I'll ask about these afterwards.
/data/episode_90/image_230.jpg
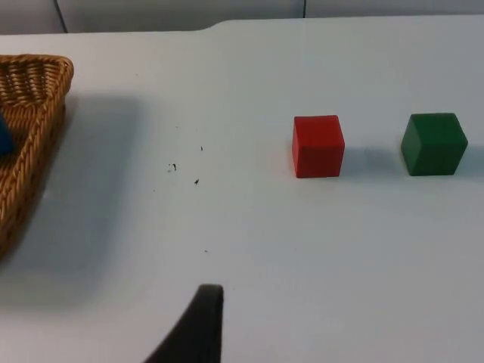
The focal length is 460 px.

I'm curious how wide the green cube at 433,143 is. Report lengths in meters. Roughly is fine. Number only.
0.08
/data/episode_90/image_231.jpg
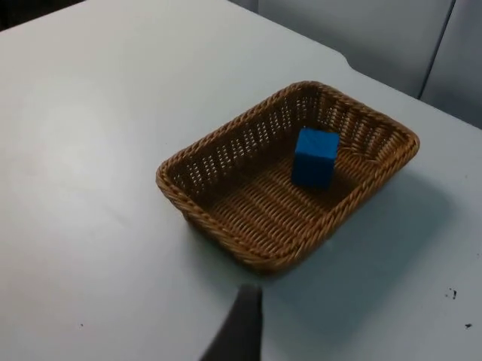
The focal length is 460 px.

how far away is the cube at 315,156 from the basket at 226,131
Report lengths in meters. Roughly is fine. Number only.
0.11
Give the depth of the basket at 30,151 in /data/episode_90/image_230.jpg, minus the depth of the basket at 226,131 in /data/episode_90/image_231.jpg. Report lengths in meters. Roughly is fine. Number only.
-0.10
